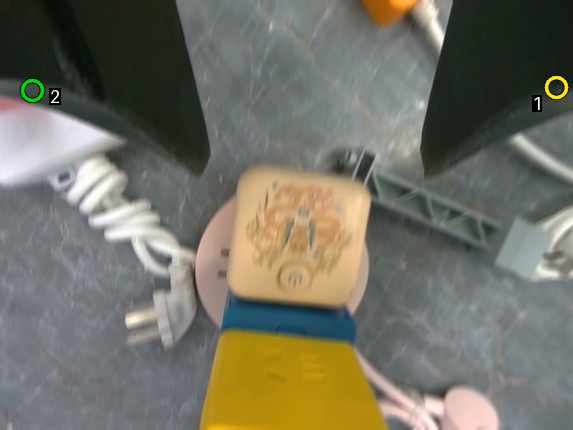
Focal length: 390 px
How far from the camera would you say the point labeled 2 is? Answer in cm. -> 7.1 centimetres
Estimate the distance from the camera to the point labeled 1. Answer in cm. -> 6.5 centimetres
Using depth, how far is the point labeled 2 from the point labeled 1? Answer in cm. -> 9.3 centimetres
